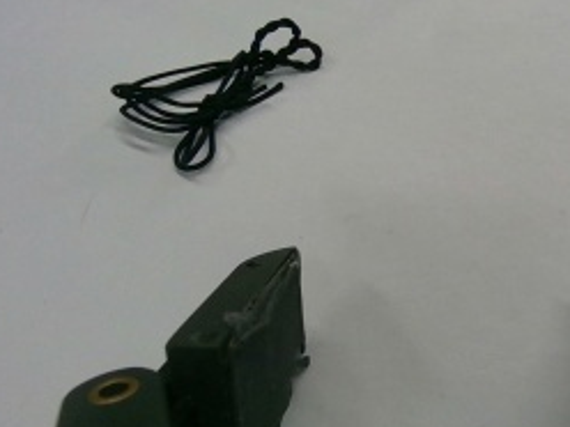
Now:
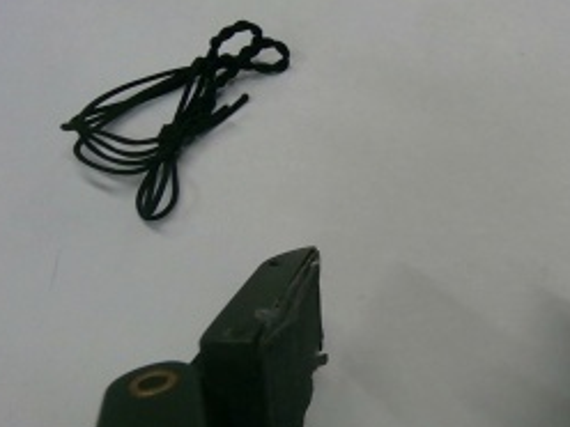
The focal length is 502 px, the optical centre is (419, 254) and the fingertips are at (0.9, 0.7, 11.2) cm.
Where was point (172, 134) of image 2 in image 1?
[214, 101]
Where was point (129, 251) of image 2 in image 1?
[162, 197]
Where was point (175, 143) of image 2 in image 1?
[216, 111]
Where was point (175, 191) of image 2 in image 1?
[211, 151]
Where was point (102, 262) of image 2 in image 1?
[134, 204]
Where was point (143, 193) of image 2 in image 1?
[181, 149]
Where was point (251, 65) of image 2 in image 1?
[287, 61]
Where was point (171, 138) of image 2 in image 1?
[212, 105]
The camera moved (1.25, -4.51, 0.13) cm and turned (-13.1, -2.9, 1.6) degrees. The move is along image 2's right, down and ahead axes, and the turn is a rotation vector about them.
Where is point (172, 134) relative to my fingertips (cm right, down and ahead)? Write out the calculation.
Same point in image 1: (214, 101)
Lens distortion: small
With the camera's turn undone = (214, 101) rotated by (13.1, 2.9, -1.6) degrees = (218, -25)
Shift in y = -25 - 134 = -159 px
Pixels from centre = -25 - 254 = -279 px
Depth = (focal length * move down - pixels from centre * move ahead) / shift = (502 * (-4.51) - (-279) * 0.13) / (-159) = (-2264.02 - (-36.27)) / (-159) = -2227.75 / (-159) = 14.0 cm
Right of the camera = (x - centre x) * depth / focal length = (172 - 419) * 14.0 / 502 = -6.9 cm
Down from the camera = (y - centre y) * depth / focal length = (134 - 254) * 14.0 / 502 = -3.3 cm
From the fingertips = (right, down, depth) - fingertips = (-6.9, -3.3, 14.0) - (0.9, 0.7, 11.2) = (-7.8, -4.0, 2.8) cm
Between the fingers? no
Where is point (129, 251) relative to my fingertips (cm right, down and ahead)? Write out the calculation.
Same point in image 1: (162, 197)
Lens distortion: small
With the camera's turn undone = (162, 197) rotated by (13.1, 2.9, -1.6) degrees = (178, 86)
Shift in y = 86 - 251 = -165 px
Pixels from centre = 86 - 254 = -168 px
Depth = (focal length * move down - pixels from centre * move ahead) / shift = (502 * (-4.51) - (-168) * 0.13) / (-165) = (-2264.02 - (-21.84)) / (-165) = -2242.18 / (-165) = 13.6 cm
Right of the camera = (x - centre x) * depth / focal length = (129 - 419) * 13.6 / 502 = -7.9 cm
Down from the camera = (y - centre y) * depth / focal length = (251 - 254) * 13.6 / 502 = -0.1 cm
From the fingertips = (right, down, depth) - fingertips = (-7.9, -0.1, 13.6) - (0.9, 0.7, 11.2) = (-8.8, -0.8, 2.4) cm
Between the fingers? no
